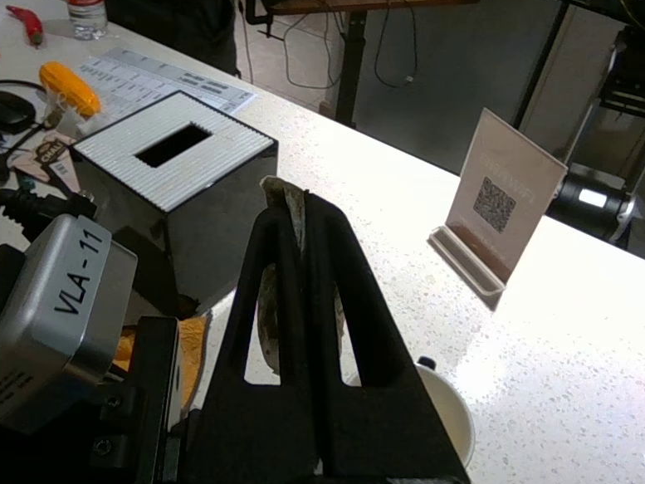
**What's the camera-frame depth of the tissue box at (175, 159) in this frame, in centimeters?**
46 centimeters

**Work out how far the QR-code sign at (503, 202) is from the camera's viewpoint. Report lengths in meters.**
0.54 meters

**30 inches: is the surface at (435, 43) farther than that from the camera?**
yes

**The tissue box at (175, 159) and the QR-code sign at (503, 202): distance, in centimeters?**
32 centimeters

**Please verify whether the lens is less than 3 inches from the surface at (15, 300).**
no

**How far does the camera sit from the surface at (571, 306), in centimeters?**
57 centimeters

